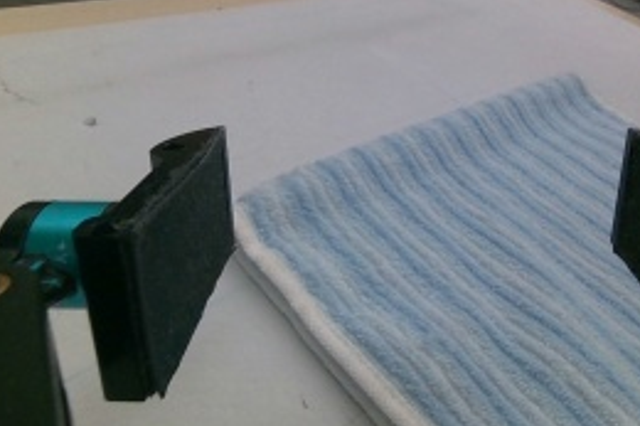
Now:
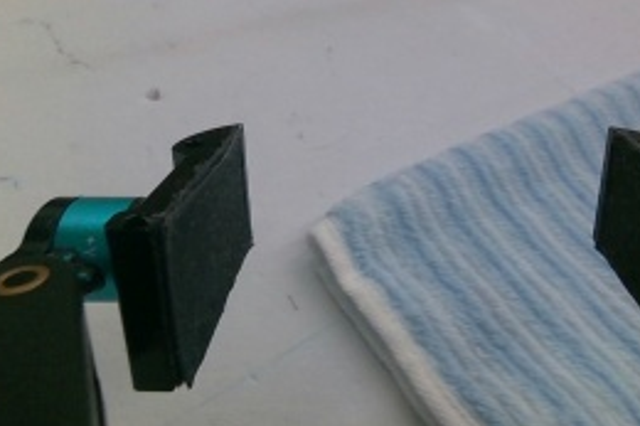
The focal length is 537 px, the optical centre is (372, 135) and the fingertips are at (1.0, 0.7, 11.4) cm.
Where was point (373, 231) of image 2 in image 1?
[276, 212]
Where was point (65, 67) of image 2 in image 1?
[11, 103]
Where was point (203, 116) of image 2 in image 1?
[133, 137]
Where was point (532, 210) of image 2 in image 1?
[418, 194]
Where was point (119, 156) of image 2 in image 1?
[59, 170]
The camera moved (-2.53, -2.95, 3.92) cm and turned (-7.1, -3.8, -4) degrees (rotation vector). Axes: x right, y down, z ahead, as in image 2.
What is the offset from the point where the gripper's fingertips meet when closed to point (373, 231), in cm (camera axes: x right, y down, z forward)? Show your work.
Same point in image 1: (276, 212)
Lens distortion: small
Without the rotation = (276, 212) rotated by (7.1, 3.8, 4) degrees = (310, 139)
Shift in y = 139 − 231 = -92 px
Pixels from centre = 139 − 135 = 4 px
Depth = (focal length × move down − pixels from centre × move ahead) / shift = (537 × (-2.95) − 4 × 3.92) / (-92) = (-1584.15 − 15.68) / (-92) = -1599.83 / (-92) = 17.4 cm
Right of the camera = (x − centre x) × depth / focal length = (373 − 372) × 17.4 / 537 = 0.0 cm
Down from the camera = (y − centre y) × depth / focal length = (231 − 135) × 17.4 / 537 = 3.1 cm
Offset = (right, down, depth) − fingertips = (0.0, 3.1, 17.4) − (1.0, 0.7, 11.4) = (-1.0, 2.4, 6.0) cm
Would closing now pinch that exact spot? no
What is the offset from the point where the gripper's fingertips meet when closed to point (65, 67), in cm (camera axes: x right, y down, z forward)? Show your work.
Same point in image 1: (11, 103)
Lens distortion: small
Without the rotation = (11, 103) rotated by (7.1, 3.8, 4) degrees = (60, 15)
Shift in y = 15 − 67 = -52 px
Pixels from centre = 15 − 135 = -120 px
Depth = (focal length × move down − pixels from centre × move ahead) / shift = (537 × (-2.95) − (-120) × 3.92) / (-52) = (-1584.15 − (-470.4)) / (-52) = -1113.75 / (-52) = 21.4 cm
Right of the camera = (x − centre x) × depth / focal length = (65 − 372) × 21.4 / 537 = -12.2 cm
Down from the camera = (y − centre y) × depth / focal length = (67 − 135) × 21.4 / 537 = -2.7 cm
Offset = (right, down, depth) − fingertips = (-12.2, -2.7, 21.4) − (1.0, 0.7, 11.4) = (-13.2, -3.4, 10.0) cm
Would closing now pinch that exact spot? no
